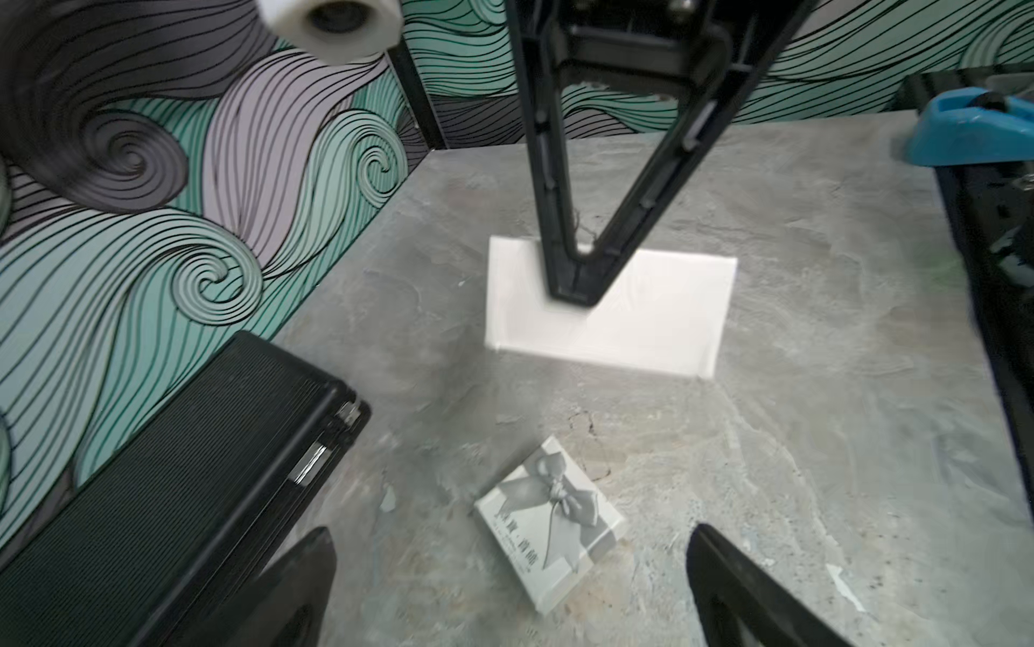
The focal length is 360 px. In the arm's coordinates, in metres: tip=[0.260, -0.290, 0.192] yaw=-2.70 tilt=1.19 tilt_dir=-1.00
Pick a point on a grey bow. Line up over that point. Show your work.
Grey bow: at (558, 493)
Where the gripper would land: (599, 608)
Gap right in the picture ~ -0.013 m
Gap up in the picture ~ 0.056 m
Picture right, in the arm's axes = (cos(yaw), sin(yaw)) = (cos(-2.70), sin(-2.70)) = (-0.904, -0.427)
Picture up, in the arm's axes = (-sin(yaw), cos(yaw)) = (0.427, -0.904)
Move = gap right * picture right + gap up * picture up = -0.013 * (-0.904, -0.427) + 0.056 * (0.427, -0.904) = (0.036, -0.045) m
New position = tip + move = (0.260, -0.290) + (0.036, -0.045) = (0.296, -0.335) m
Distance to move = sqrt(0.036**2 + (-0.045)**2) = 0.058 m
Already lined up (within 0.02 m)? 0.058 >= 0.02, so no
